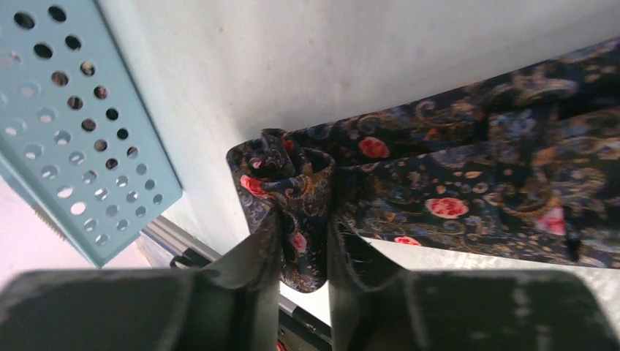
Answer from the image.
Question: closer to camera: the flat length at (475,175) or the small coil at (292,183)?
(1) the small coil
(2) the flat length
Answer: 2

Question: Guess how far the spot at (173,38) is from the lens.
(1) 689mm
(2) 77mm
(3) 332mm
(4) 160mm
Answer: 4

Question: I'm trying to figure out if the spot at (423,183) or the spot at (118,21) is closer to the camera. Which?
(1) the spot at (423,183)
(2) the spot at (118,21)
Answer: 1

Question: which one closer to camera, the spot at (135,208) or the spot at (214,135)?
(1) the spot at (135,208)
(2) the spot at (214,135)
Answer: 2

